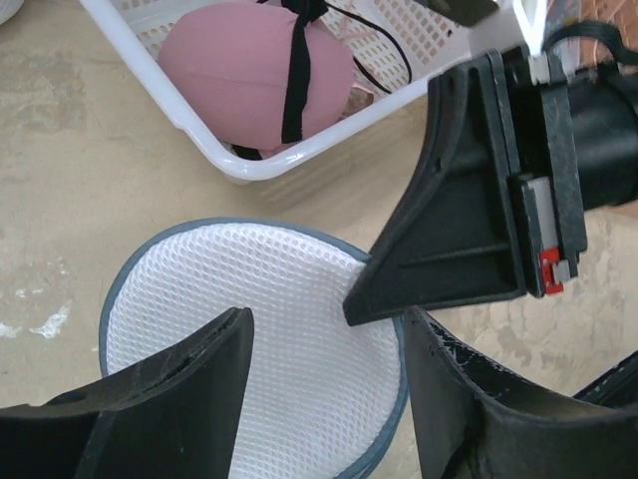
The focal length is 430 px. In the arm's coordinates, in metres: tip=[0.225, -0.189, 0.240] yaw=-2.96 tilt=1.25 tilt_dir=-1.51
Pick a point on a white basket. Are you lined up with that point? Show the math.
White basket: at (151, 22)
Spot straight below the gripper: (284, 342)
Offset right in the image ≈ -0.118 m
Offset up in the image ≈ 0.319 m
Image right, in the arm's axes = (cos(yaw), sin(yaw)) = (cos(-2.96), sin(-2.96)) = (-0.984, -0.181)
Image up, in the arm's axes = (-sin(yaw), cos(yaw)) = (0.181, -0.984)
Move = offset right × image right + offset up × image up = -0.118 × (-0.984, -0.181) + 0.319 × (0.181, -0.984) = (0.174, -0.293) m
Target = tip + move = (0.225, -0.189) + (0.174, -0.293) = (0.399, -0.482) m
Distance to move = √(0.174² + (-0.293)²) = 0.341 m
Lined up (within 0.02 m)? 0.341 ≥ 0.02, so no
